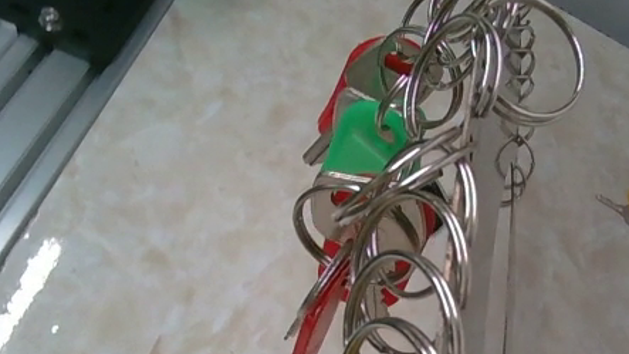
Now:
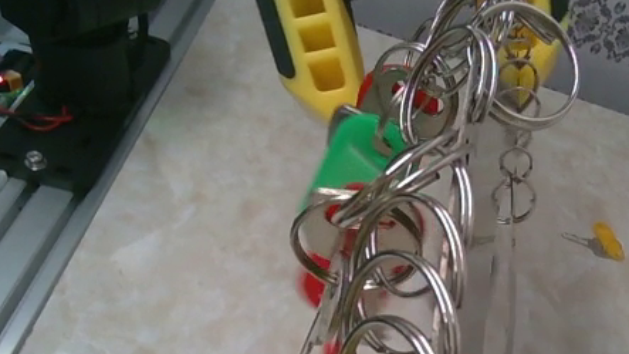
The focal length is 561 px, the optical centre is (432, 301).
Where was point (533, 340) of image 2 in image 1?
[553, 302]
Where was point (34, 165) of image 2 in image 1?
[49, 24]
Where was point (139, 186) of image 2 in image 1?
[164, 70]
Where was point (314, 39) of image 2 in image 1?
out of view
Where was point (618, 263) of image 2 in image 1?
out of view
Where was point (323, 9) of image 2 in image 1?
moved
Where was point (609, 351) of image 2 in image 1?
[625, 325]
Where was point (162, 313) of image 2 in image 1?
[178, 215]
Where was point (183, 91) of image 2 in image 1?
out of view
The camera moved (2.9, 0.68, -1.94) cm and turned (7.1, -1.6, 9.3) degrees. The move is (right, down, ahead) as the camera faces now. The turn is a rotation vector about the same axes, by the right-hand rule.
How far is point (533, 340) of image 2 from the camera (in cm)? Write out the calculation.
Match in image 1: (553, 302)
Lens distortion: small
With the camera's turn undone = (553, 302) rotated by (-7.1, 1.6, -9.3) degrees = (574, 351)
Shift in x = 574 − 533 = 41 px
Pixels from centre = 574 − 432 = 142 px
Depth = (focal length × move right − pixels from centre × move ahead) / shift = (561 × 2.9 − 142 × (-1.94)) / 41 = (1626.9 − (-275.48)) / 41 = 1902.38 / 41 = 46.4 cm
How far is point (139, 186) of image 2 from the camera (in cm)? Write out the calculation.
Match in image 1: (164, 70)
Lens distortion: small
With the camera's turn undone = (164, 70) rotated by (-7.1, 1.6, -9.3) degrees = (166, 192)
Shift in x = 166 − 139 = 27 px
Pixels from centre = 166 − 432 = -266 px
Depth = (focal length × move right − pixels from centre × move ahead) / shift = (561 × 2.9 − (-266) × (-1.94)) / 27 = (1626.9 − 516.04) / 27 = 1110.86 / 27 = 41.1 cm
